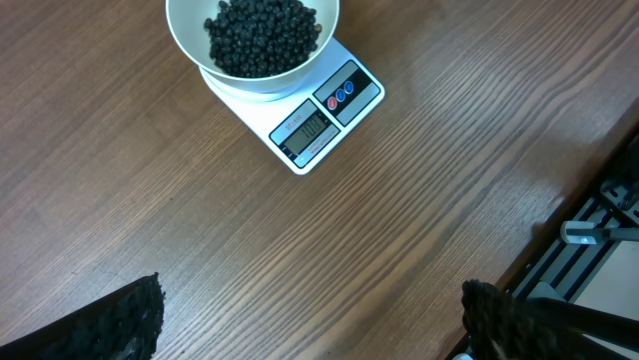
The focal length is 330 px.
(1) In this image, is the point at 425,148 over 51 cm away from the camera?
Solution: No
(2) How far off is the scale at 329,115 from whoever took this picture in cm? Tell me briefly.
Solution: That's 38.2 cm.
(3) What's the range from the camera to the bean-filled white bowl at 188,50 in cm? Tell me briefly.
Solution: Roughly 30.2 cm.
(4) More than 61 cm between the camera and the point at 264,89?
Solution: No
(5) I'm wondering how far the bean-filled white bowl at 188,50 is from the scale at 329,115. Measure in cm. Tell me briefly.
Solution: They're about 16.3 cm apart.
(6) What's the distance from my viewpoint to the point at 383,119 in cm? Tell me briefly.
Solution: Estimated at 40.4 cm.
(7) How far is the point at 452,325 from where the picture was taken in cm? Tell me briefly.
Solution: Looks like 36.8 cm.
(8) Please report the distance between the lens and the point at 308,72. Measure in cm. Tell me briefly.
Solution: About 33.9 cm.
